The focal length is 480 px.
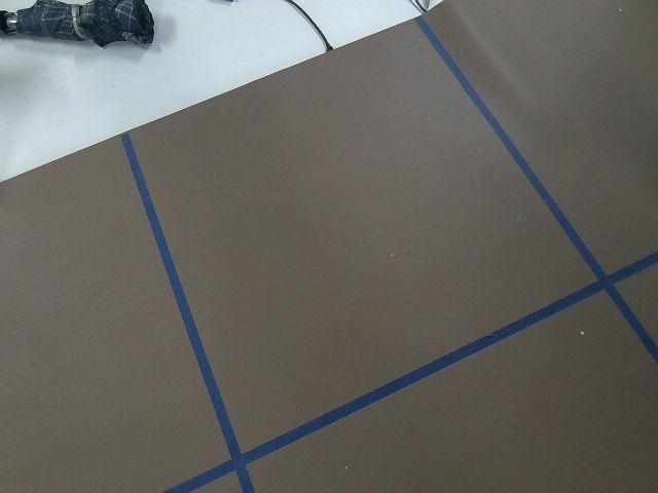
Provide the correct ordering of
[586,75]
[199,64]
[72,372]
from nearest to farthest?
[72,372] < [586,75] < [199,64]

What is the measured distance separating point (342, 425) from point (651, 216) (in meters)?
0.395

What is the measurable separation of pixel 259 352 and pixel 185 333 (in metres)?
0.081

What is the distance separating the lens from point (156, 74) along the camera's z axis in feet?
2.453

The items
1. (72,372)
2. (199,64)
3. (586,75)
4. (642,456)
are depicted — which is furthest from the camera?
(199,64)

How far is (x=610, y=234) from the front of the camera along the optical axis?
506mm

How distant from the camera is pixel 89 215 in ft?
1.793

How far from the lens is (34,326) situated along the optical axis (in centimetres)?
50.2

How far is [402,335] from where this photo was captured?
480mm

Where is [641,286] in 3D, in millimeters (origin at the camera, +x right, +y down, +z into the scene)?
(318, 38, 485)

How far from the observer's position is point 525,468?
0.432 metres

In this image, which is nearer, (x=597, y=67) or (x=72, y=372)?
(x=72, y=372)

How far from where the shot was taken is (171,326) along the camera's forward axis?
49.6 cm

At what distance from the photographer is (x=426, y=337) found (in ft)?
1.569

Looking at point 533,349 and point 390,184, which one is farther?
point 390,184

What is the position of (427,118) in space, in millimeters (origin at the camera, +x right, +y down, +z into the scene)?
(117, -155, 569)

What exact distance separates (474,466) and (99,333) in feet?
1.289

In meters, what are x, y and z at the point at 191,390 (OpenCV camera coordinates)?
(-0.136, 0.141, 0.471)

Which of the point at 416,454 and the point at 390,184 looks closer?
the point at 416,454

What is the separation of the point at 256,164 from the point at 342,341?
23.0 centimetres

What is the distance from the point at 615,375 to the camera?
0.456m

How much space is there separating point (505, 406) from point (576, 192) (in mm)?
248

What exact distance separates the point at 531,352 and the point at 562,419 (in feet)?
0.214
